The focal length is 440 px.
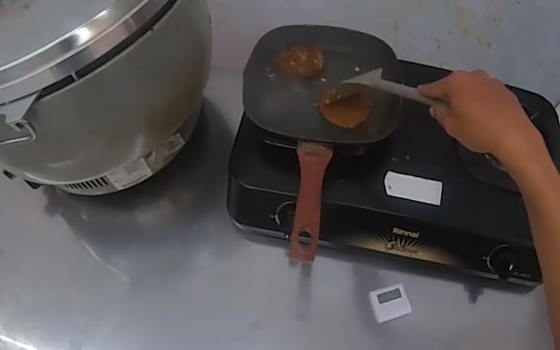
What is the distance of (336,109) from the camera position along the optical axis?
68.7 cm

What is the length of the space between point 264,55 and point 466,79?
388mm

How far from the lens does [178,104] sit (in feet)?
2.243

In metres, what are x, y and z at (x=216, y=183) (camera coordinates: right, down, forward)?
(-0.129, 0.016, 0.888)

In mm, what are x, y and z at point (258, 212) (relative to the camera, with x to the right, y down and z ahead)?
(-34, 60, 706)

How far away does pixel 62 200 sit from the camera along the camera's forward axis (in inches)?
33.63

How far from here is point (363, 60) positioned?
2.370 ft

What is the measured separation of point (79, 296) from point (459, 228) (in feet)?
2.184

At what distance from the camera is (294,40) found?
0.735m

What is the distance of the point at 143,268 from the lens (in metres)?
0.751

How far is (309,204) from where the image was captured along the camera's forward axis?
0.567 metres

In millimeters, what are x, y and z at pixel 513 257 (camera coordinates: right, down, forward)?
(379, 118, 628)

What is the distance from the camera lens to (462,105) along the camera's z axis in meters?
0.396

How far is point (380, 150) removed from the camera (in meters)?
0.702
